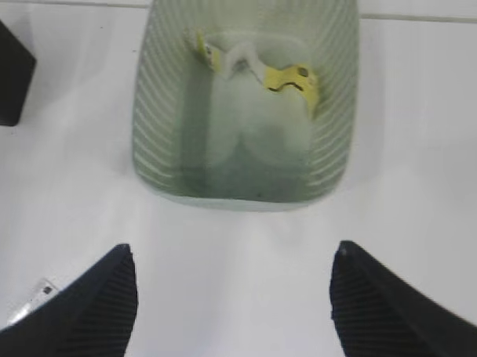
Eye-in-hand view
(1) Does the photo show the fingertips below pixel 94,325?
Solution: no
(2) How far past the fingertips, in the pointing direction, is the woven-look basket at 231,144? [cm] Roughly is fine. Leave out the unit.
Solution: 23
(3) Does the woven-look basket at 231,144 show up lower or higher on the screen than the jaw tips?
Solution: higher
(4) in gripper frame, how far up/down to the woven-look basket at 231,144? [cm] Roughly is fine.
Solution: down by 5
